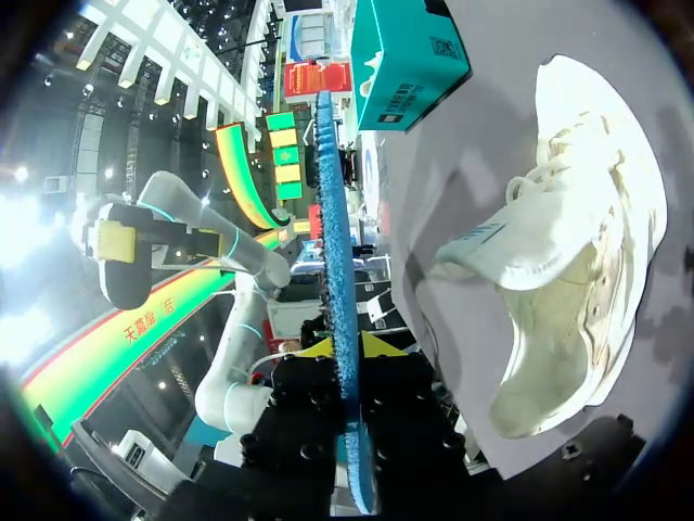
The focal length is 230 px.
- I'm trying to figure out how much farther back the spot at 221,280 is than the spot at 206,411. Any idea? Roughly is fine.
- 629 cm
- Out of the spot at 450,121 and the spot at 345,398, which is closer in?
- the spot at 345,398
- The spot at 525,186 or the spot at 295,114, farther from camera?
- the spot at 295,114
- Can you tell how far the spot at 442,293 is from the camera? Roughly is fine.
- 47 cm
